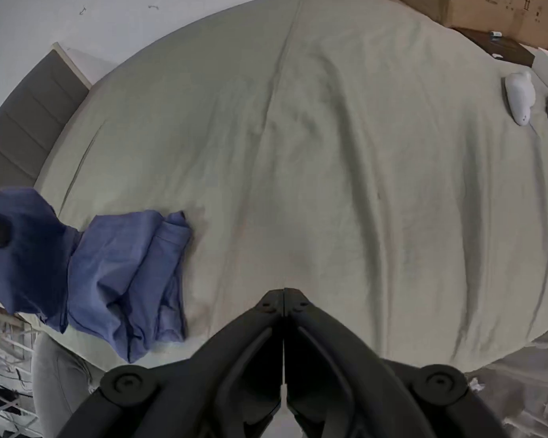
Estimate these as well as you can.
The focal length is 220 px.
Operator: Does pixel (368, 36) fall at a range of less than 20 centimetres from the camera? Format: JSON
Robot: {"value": false}
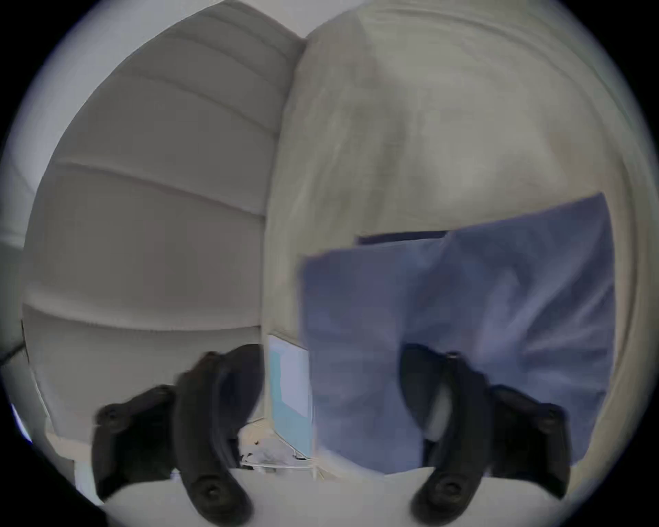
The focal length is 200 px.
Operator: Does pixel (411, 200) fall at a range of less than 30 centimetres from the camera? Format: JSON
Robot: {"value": true}
